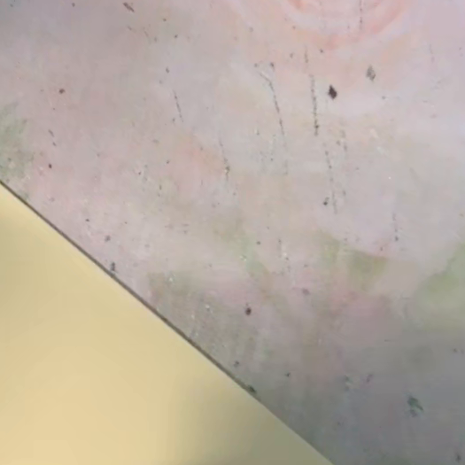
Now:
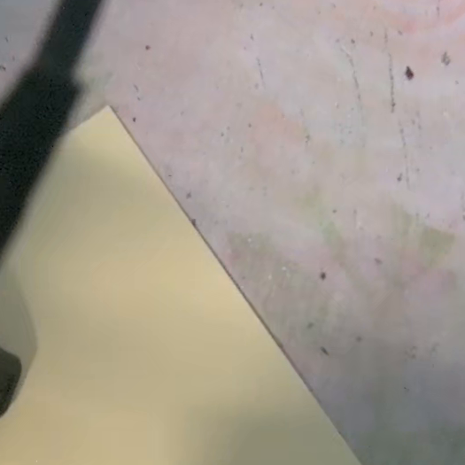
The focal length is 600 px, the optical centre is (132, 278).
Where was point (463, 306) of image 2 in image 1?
[398, 333]
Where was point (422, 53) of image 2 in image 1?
[346, 70]
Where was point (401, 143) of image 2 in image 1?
[326, 165]
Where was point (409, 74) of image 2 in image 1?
[332, 93]
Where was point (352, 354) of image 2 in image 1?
[281, 392]
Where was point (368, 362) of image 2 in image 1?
[298, 399]
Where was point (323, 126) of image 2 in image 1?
[244, 155]
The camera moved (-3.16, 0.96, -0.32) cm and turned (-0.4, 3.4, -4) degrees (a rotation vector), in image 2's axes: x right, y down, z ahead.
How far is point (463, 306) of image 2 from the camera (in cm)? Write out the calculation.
Same point in image 1: (398, 333)
Lens distortion: small
Without the rotation = (398, 333) rotated by (0.4, -3.4, 4) degrees = (352, 344)
Disparity in x = 352 - 463 = -111 px
Pixels from centre = 352 - 132 = 220 px
Depth = (focal length * move right - pixels from centre * move ahead) / disparity = (600 * (-3.16) - 220 * (-0.32)) / (-111) = (-1896 - (-70.4)) / (-111) = -1825.6 / (-111) = 16.4 cm
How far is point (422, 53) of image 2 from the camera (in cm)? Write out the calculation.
Same point in image 1: (346, 70)
Lens distortion: small, but non-square pixels can throw off triangulation
Estimated depth ≈ 18.0 cm
